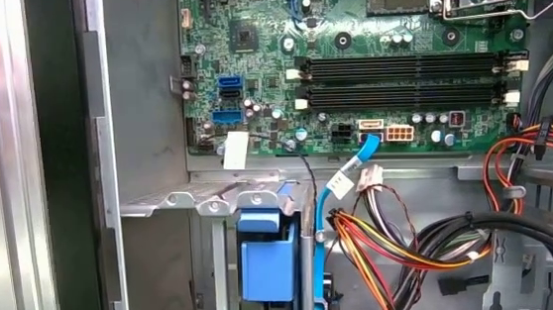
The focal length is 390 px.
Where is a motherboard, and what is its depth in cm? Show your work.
Location: (312, 57)
Edge pixels: (181, 59), (526, 59)
Span in pixels = 526 - 181 = 345 px
Real span ~ 23.8 cm
Depth = focal length * real span / span in pixels = 390 * 23.8 / 345 = 26.9 cm
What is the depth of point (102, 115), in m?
0.153
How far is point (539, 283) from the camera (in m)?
0.252
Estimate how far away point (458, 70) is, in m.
0.271
